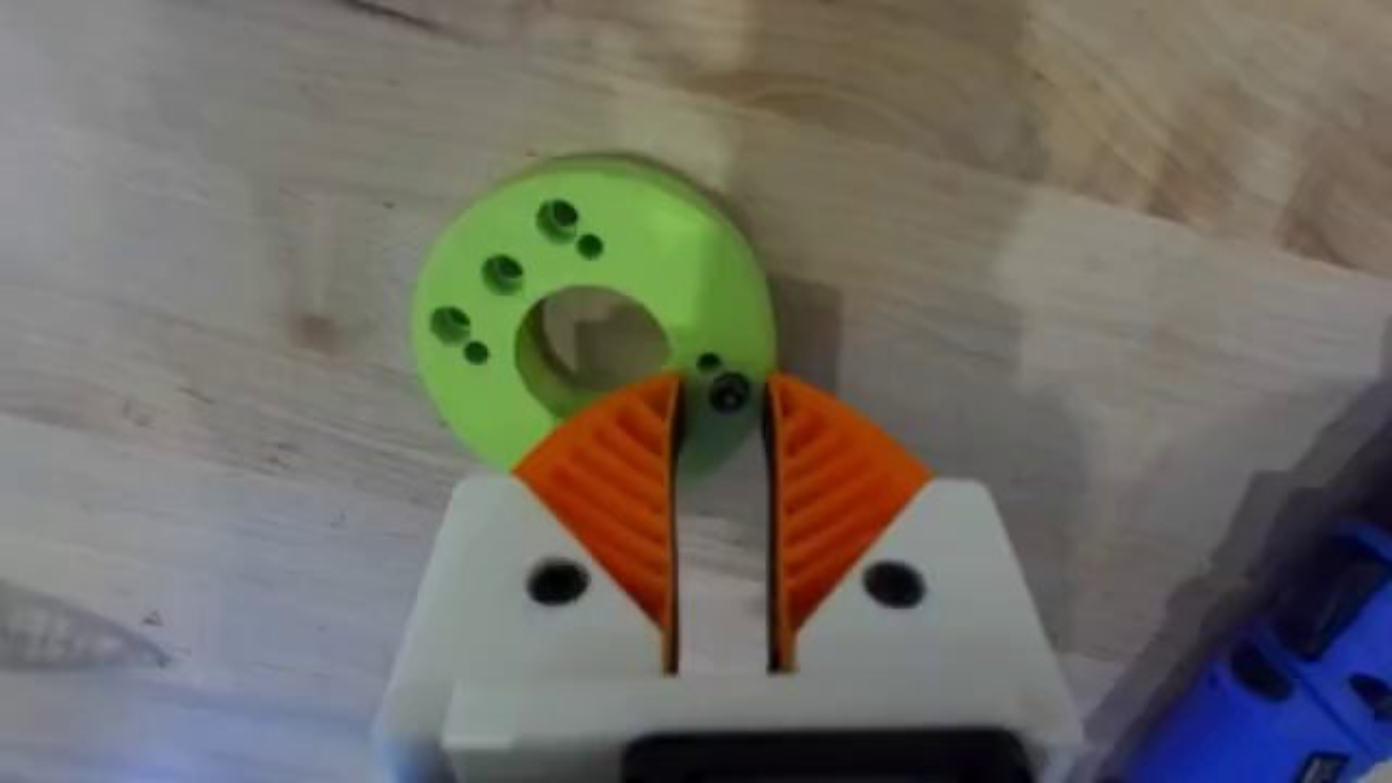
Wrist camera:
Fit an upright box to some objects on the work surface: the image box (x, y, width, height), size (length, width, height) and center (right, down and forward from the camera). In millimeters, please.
1. green plastic ring: [413, 157, 363, 317]; [86, 69, 39]; [-27, -18, 191] mm

